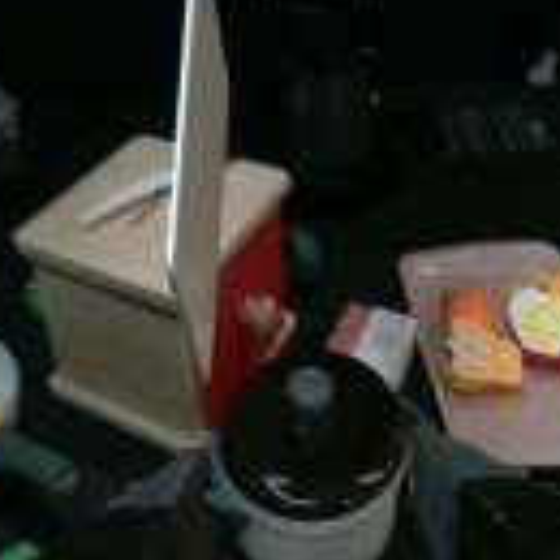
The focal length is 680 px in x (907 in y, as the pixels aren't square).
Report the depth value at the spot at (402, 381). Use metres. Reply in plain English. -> Approximately 0.516 m.
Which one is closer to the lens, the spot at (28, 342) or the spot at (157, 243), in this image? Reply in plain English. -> The nearer one is the spot at (157, 243).
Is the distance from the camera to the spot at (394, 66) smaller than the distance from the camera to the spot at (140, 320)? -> nope
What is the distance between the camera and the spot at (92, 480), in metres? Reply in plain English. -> 0.465 m.
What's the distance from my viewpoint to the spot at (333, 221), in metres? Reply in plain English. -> I'd estimate 0.683 m.
